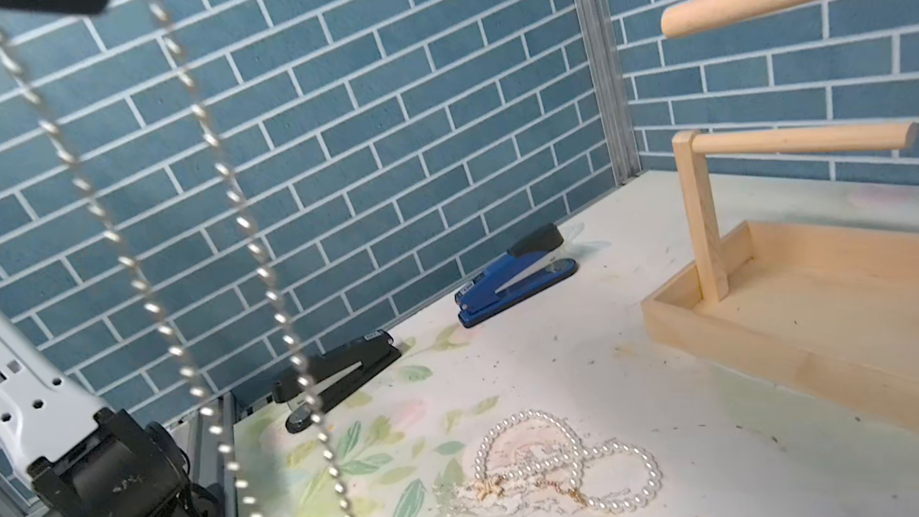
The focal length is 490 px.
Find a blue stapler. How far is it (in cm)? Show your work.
Location: (525, 269)
Endpoints: (458, 303), (556, 250)
Apparent size = √((556 - 458)² + (303 - 250)²) = 111 px
Physical size ≈ 13.4 cm
Depth = focal length × physical size / apparent size = 490 × 13.4 / 111 = 59.2 cm
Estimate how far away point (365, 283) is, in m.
0.753
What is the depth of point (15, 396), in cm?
33.1
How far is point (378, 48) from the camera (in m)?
0.677
